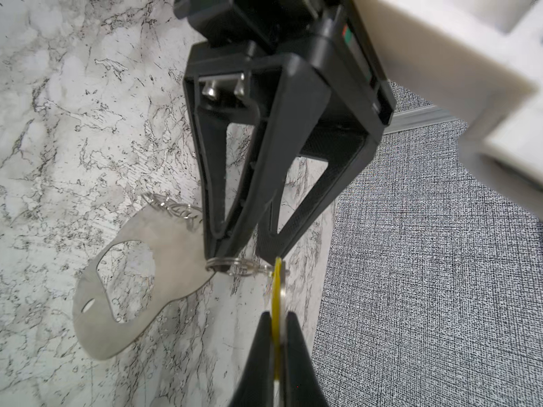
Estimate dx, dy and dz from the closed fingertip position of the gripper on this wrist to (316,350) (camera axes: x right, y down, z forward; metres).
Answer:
(0.118, 0.315, 0.514)

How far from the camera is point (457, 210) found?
1.810ft

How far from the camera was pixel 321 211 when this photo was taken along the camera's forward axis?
11.9 cm

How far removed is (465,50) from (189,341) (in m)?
0.389

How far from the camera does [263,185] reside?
8.4 cm

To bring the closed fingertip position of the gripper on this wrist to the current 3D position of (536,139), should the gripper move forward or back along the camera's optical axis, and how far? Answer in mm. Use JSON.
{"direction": "back", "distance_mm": 52}

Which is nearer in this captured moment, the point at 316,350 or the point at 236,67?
the point at 236,67

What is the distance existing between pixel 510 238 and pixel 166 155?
0.688 m

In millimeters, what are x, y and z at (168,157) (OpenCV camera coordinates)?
(-138, -58, 312)

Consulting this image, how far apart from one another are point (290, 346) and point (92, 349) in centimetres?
27.8

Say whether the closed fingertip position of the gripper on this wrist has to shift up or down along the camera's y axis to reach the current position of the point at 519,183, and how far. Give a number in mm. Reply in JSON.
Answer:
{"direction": "up", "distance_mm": 52}

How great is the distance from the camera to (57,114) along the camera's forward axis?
0.229 metres

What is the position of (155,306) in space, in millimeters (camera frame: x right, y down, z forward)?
(-145, 121, 297)

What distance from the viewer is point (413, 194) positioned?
2.068 feet

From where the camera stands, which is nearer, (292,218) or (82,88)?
(292,218)

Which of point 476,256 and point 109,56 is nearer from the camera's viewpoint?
point 109,56

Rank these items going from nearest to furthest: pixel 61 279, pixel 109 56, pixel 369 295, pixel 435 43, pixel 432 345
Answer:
pixel 435 43
pixel 61 279
pixel 109 56
pixel 432 345
pixel 369 295

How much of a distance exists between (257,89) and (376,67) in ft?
0.177

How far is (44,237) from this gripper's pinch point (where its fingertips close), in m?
0.249

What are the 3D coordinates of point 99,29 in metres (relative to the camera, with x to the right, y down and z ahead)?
(-0.190, -0.181, 0.255)

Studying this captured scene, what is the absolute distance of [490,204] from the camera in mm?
515

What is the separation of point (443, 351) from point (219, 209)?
0.606m

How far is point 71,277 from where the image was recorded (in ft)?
0.778

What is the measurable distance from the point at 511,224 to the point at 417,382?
38.0 cm

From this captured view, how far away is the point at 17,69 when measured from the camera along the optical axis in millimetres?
209

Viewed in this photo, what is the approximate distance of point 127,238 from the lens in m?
0.274

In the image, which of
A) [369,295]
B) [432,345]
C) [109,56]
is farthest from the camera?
[369,295]
